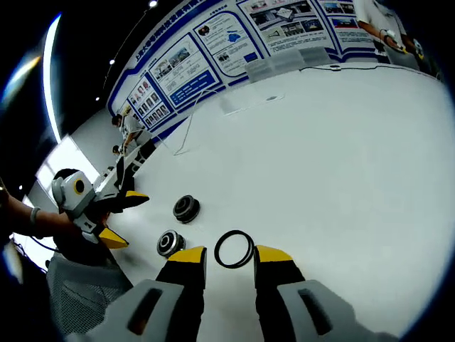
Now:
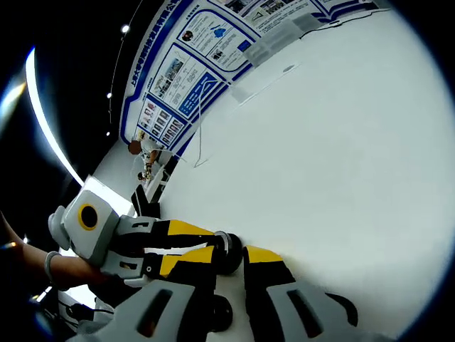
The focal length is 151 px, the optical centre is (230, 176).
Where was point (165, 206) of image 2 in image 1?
[140, 181]
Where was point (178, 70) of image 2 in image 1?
[183, 60]
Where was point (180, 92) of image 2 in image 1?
[176, 80]
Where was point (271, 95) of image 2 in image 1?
[250, 117]
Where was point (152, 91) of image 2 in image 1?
[152, 71]
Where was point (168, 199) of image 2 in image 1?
[145, 177]
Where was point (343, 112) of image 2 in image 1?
[285, 144]
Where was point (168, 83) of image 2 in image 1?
[169, 68]
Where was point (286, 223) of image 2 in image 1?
[228, 196]
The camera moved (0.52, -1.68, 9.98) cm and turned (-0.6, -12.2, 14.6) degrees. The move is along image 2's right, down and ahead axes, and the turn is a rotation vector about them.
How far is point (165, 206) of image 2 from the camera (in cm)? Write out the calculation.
Match in image 1: (140, 181)
Lens distortion: too large to triangulate
Depth by eye ≈ 47.8 cm
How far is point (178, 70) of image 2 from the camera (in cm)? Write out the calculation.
Match in image 1: (183, 60)
Lens distortion: too large to triangulate
Depth by eye ≈ 184.2 cm
